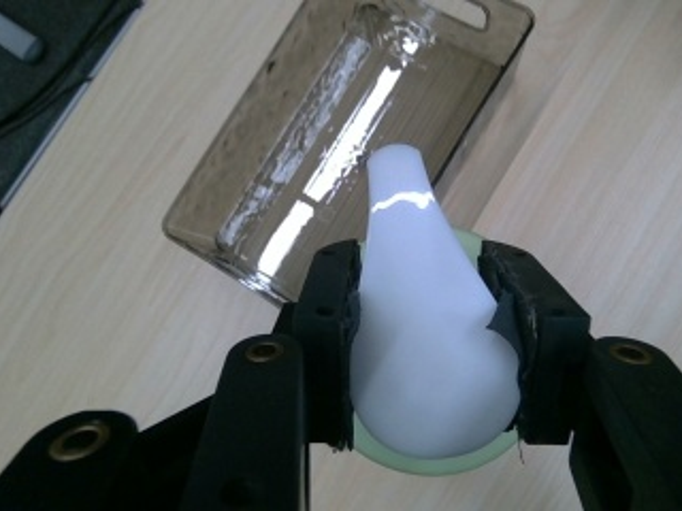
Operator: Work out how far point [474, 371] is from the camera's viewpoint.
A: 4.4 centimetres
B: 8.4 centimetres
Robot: B
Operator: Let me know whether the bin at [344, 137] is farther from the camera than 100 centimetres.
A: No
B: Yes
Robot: A
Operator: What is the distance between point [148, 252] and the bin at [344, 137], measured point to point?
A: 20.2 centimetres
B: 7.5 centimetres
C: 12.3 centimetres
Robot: A
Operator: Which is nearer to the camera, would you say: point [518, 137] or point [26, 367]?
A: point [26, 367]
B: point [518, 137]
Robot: B
